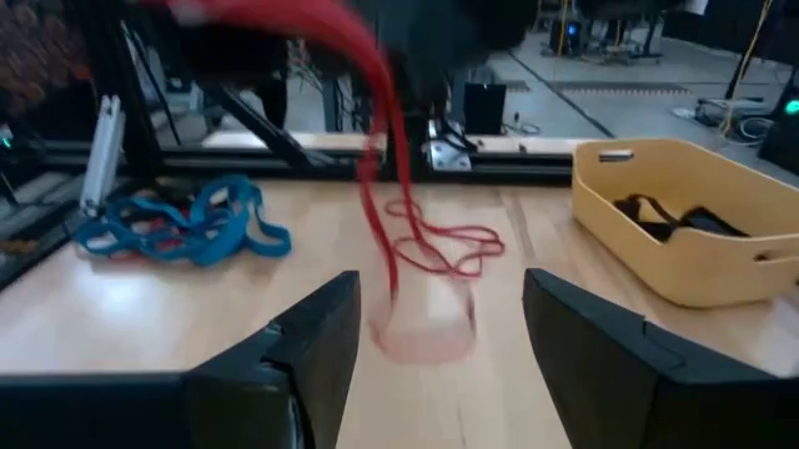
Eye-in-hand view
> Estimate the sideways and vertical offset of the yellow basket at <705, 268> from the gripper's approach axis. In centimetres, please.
22.5 to the right / 8.5 down
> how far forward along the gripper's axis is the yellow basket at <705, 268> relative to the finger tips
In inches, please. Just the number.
7.2
